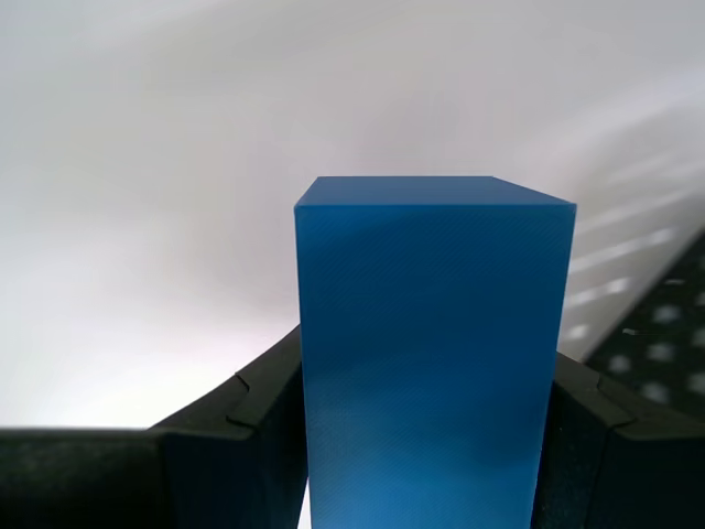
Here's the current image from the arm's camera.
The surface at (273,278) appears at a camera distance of 156 mm.
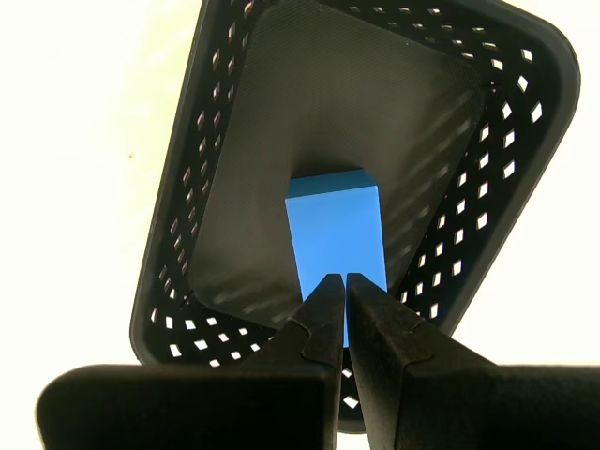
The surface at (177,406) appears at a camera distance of 34 mm.
